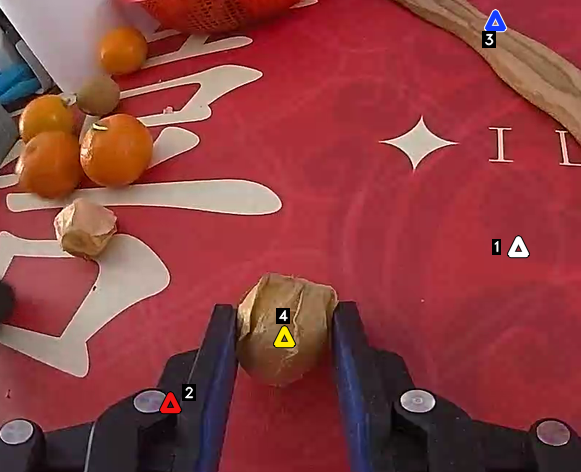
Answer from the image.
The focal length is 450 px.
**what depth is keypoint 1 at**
About 0.129 m

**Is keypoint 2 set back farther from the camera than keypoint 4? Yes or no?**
No

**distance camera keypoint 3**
About 0.196 m

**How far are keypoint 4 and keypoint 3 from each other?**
About 0.195 m

